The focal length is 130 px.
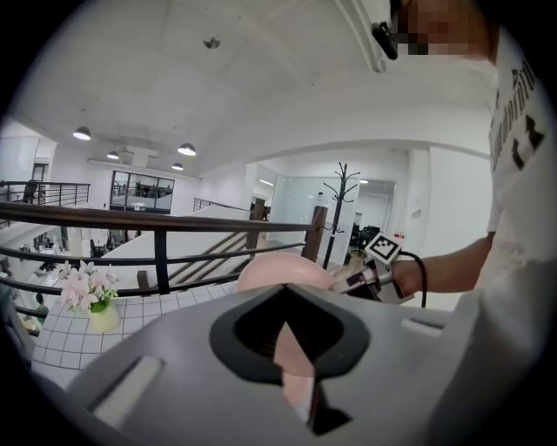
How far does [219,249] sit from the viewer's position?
2.211m

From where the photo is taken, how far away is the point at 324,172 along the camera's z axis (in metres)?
3.523

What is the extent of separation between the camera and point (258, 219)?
105.92 inches

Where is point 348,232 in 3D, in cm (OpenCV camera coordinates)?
(175.7, 29.3, 316.1)

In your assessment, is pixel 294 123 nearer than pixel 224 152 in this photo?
Yes

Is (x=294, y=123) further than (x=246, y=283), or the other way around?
(x=294, y=123)

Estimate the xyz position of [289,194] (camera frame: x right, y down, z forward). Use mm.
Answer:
(298, -903, 4434)

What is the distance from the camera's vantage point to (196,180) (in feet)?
19.442

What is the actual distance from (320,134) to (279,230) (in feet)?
5.006

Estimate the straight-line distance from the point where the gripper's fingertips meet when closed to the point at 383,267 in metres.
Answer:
0.245

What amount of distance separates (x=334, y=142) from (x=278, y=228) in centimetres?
138.6

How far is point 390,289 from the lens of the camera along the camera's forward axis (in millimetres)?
204

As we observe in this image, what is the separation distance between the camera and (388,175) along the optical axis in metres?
2.474

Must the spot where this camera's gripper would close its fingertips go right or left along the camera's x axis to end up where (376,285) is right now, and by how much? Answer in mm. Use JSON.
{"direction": "right", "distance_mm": 209}

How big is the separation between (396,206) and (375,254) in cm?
320.5

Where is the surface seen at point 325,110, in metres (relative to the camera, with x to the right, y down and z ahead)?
(0.680, -1.669, 1.563)

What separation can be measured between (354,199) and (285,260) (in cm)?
342.5

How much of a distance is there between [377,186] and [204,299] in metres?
5.978

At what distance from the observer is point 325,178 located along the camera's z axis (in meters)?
3.595

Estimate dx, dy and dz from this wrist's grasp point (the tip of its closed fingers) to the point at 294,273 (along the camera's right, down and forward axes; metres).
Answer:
(0.026, 0.076, 0.194)

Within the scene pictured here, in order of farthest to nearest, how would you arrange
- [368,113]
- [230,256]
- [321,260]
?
[321,260], [368,113], [230,256]

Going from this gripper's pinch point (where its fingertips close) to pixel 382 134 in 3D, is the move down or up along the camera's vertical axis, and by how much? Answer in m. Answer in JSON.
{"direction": "up", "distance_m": 1.035}

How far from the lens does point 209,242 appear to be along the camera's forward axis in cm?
205.6

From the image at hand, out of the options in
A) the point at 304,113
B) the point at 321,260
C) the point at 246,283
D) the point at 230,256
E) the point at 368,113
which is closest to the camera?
the point at 246,283

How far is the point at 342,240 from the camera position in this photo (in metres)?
3.254

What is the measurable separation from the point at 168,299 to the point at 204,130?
4.947 m

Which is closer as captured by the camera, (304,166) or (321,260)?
(321,260)
